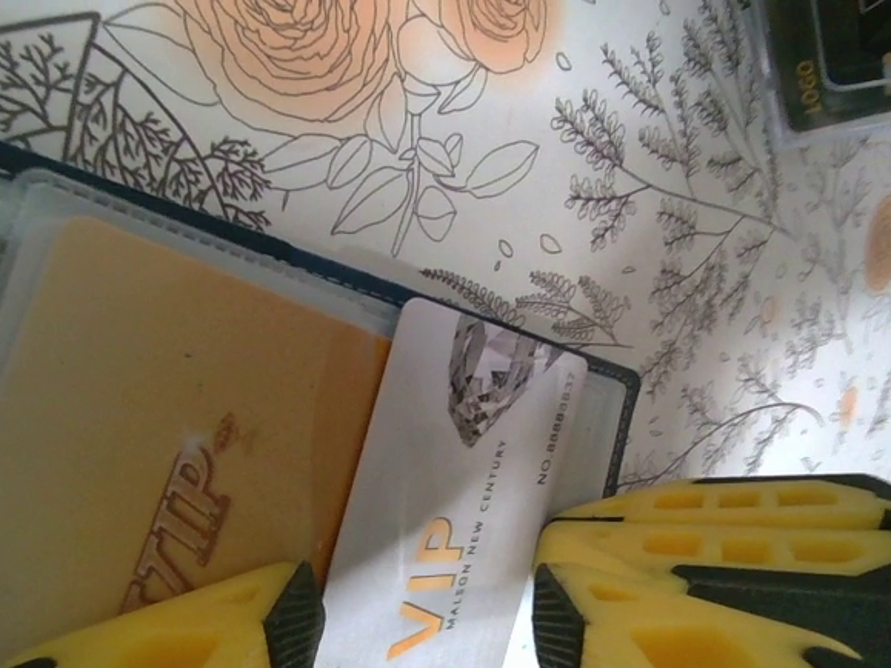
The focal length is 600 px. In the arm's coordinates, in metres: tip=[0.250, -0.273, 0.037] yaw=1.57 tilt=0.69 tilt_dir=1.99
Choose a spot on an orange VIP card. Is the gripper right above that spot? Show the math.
Orange VIP card: at (134, 416)
Spot straight below the gripper: (386, 560)
Gap right in the picture ~ -0.037 m
Gap up in the picture ~ 0.031 m
Picture right, in the arm's axes = (cos(yaw), sin(yaw)) = (cos(1.57), sin(1.57)) = (0.001, 1.000)
Picture up, in the arm's axes = (-sin(yaw), cos(yaw)) = (-1.000, 0.001)
Move = gap right * picture right + gap up * picture up = -0.037 * (0.001, 1.000) + 0.031 * (-1.000, 0.001) = (-0.031, -0.037) m
New position = tip + move = (0.250, -0.273) + (-0.031, -0.037) = (0.219, -0.310) m
Distance to move = sqrt((-0.031)**2 + (-0.037)**2) = 0.048 m
Lined up (within 0.02 m)? 0.048 >= 0.02, so no
